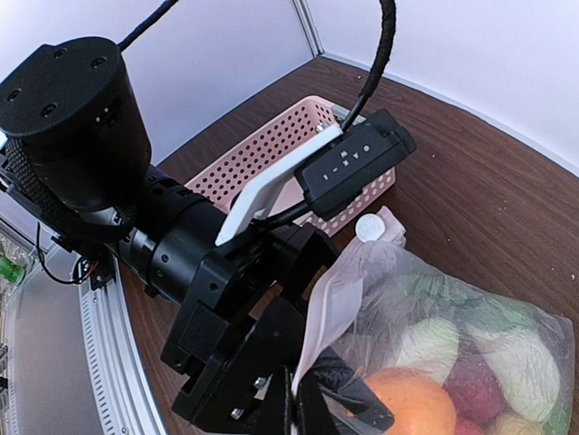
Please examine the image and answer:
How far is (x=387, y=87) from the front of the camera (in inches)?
23.43

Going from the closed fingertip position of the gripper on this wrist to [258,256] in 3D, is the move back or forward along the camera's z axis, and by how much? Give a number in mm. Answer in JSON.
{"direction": "forward", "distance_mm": 52}

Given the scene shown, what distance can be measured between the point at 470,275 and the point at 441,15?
1.413 ft

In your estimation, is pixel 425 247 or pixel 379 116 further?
pixel 425 247

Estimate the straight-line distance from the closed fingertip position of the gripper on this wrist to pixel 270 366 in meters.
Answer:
0.01

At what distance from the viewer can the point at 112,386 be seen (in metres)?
0.39

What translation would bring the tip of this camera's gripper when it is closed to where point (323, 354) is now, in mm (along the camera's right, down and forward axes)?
(9, -6, 7)

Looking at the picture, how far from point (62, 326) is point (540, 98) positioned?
994mm

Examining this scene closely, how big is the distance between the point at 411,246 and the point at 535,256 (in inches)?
6.75

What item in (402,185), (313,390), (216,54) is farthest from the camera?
(216,54)

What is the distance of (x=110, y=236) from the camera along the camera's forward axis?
0.447 ft

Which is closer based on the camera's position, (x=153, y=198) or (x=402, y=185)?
(x=153, y=198)

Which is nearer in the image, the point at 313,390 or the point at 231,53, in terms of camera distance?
the point at 313,390

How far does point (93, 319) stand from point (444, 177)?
0.67m

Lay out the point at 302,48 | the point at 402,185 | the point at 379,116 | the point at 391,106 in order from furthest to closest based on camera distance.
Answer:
the point at 302,48 > the point at 391,106 > the point at 402,185 > the point at 379,116

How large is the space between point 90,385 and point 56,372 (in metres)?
0.13

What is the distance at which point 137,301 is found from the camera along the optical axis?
478mm

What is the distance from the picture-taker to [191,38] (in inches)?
24.83

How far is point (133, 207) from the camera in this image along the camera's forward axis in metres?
0.14

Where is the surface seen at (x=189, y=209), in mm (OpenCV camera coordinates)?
(-53, -3, 150)

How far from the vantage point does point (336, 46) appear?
0.75 metres

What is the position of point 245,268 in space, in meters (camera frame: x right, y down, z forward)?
(-0.021, 0.023, 0.131)

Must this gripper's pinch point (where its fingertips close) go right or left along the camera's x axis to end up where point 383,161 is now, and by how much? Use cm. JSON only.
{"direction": "right", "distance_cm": 3.4}

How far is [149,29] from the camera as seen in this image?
22.15 inches

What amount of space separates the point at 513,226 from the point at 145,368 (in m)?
0.57

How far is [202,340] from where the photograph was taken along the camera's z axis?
11.2 centimetres

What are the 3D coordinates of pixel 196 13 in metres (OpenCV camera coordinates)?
(-0.233, -0.484, 0.600)
